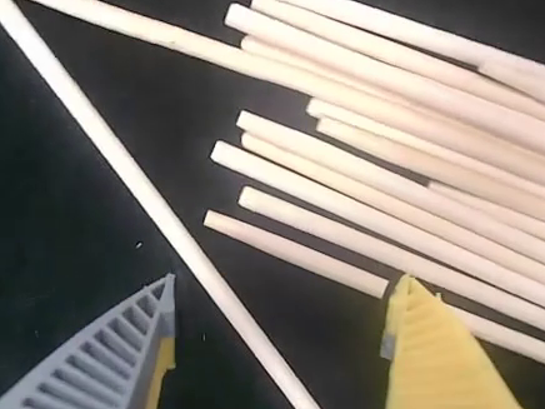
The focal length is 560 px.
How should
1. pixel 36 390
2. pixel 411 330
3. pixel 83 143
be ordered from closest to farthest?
1. pixel 36 390
2. pixel 411 330
3. pixel 83 143

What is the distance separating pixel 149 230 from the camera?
152 mm

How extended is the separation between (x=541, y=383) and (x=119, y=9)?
0.504 ft

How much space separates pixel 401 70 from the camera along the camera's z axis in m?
0.153

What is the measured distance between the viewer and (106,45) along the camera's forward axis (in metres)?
0.150

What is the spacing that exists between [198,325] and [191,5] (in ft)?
0.282

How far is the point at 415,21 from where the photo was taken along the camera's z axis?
155 mm

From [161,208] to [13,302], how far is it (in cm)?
4.7

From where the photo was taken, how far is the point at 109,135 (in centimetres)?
15.0

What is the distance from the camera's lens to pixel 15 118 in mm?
148

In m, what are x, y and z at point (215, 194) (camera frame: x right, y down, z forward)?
(-0.015, -0.003, 0.153)

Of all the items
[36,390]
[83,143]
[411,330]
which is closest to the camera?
[36,390]

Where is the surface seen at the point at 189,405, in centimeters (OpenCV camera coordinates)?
(-2.3, 5.5, 15.3)

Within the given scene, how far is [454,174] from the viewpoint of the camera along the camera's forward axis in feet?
0.510

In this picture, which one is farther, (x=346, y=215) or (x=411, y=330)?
(x=346, y=215)

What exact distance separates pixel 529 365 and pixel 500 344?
0.010 metres

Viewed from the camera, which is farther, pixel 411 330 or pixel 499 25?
pixel 499 25

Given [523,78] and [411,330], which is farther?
[523,78]

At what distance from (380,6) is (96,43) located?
0.252 ft

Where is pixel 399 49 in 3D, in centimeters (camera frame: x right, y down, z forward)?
(3.4, -4.1, 15.3)

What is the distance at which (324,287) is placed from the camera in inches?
6.11

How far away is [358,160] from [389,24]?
37 mm

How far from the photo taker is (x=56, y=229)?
15.0cm
